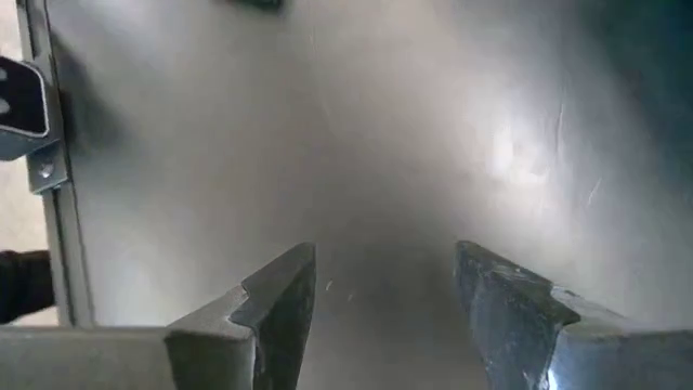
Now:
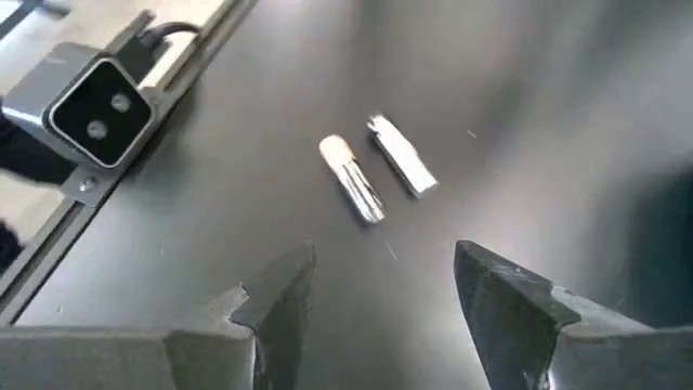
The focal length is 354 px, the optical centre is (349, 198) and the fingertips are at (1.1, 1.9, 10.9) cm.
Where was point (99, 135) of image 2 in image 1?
[5, 109]
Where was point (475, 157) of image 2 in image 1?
out of view
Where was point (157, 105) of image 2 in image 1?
[38, 68]
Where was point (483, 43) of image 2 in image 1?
out of view
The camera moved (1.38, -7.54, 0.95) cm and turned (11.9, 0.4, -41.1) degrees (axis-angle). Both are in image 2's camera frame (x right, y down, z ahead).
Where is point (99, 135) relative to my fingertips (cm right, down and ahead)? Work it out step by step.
In image 1: (5, 109)
Lens distortion: small
Corrected for the turn = (5, 109) rotated by (-11.9, -0.4, 41.1) degrees = (139, -7)
Disparity in y = -7 − 135 = -142 px
Pixels from centre = -7 − 198 = -205 px
Depth = (focal length × move down − pixels from centre × move ahead) / disparity = (354 × (-7.54) − (-205) × 0.95) / (-142) = (-2669.16 − (-194.75)) / (-142) = -2474.41 / (-142) = 17.4 cm
Right of the camera ≈ -12.5 cm
Down from the camera ≈ -3.2 cm
From the fingertips = (right, down, depth) − fingertips = (-12.5, -3.2, 17.4) − (1.1, 1.9, 10.9) = (-13.6, -5.1, 6.5) cm
Between the fingers? no
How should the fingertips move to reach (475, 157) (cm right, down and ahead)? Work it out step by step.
In image 1: out of view, so can't triangulate
Estimated depth ≈ 19.9 cm
Right of the camera = (x − centre x) × depth / focal length = (475 − 349) × 19.9 / 354 = 7.1 cm
Down from the camera = (y − centre y) × depth / focal length = (157 − 198) × 19.9 / 354 = -2.3 cm
From the fingertips = (right, down, depth) − fingertips = (7.1, -2.3, 19.9) − (1.1, 1.9, 10.9) = (6.0, -4.2, 9.0) cm
Between the fingers? no
